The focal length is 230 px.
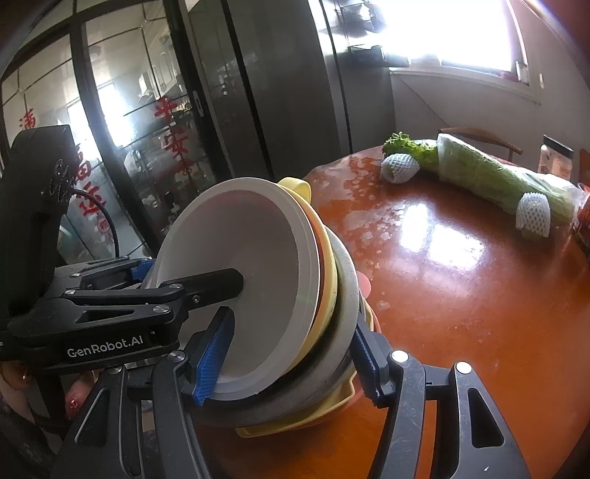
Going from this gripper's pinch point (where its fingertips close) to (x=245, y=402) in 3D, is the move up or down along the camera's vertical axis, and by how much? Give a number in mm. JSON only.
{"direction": "down", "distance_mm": 29}

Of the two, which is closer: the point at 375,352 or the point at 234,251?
the point at 375,352

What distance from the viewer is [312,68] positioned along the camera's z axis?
0.639m

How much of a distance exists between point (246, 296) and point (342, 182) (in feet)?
1.074

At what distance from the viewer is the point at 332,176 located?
0.422 meters

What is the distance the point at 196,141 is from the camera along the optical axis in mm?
1349

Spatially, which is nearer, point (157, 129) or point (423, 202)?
point (423, 202)

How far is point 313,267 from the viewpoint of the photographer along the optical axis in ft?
0.284

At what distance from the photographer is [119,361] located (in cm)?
6.2

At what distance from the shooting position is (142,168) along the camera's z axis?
45.81 inches

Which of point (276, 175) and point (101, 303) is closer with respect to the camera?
point (101, 303)

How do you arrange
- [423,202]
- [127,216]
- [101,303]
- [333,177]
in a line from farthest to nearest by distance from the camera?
[127,216]
[333,177]
[423,202]
[101,303]

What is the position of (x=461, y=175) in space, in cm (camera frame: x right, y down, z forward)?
(28.1, -12.6, 28.2)

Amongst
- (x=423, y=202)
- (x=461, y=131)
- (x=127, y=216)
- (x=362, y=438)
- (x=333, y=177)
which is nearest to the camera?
(x=362, y=438)

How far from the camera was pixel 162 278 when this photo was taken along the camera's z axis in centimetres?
13.1

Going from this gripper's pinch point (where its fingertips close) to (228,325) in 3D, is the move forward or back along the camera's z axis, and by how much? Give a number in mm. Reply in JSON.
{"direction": "back", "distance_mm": 24}

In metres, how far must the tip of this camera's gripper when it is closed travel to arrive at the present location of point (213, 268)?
0.060

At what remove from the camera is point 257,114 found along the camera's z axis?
99.8cm

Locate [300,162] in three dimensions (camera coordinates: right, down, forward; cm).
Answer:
(4.5, -42.2, 101.8)

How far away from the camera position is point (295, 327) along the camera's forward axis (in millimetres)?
81

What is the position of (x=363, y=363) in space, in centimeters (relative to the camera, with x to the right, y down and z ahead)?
(2.8, 4.4, 7.9)

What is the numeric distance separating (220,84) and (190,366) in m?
1.479

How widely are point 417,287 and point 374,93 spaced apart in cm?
107.9

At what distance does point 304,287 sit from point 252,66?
3.803 ft

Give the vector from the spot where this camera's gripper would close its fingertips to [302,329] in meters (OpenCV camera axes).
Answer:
(0.003, -0.008, -0.049)

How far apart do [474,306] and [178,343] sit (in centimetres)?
23.9

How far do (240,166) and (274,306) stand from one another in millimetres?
1461
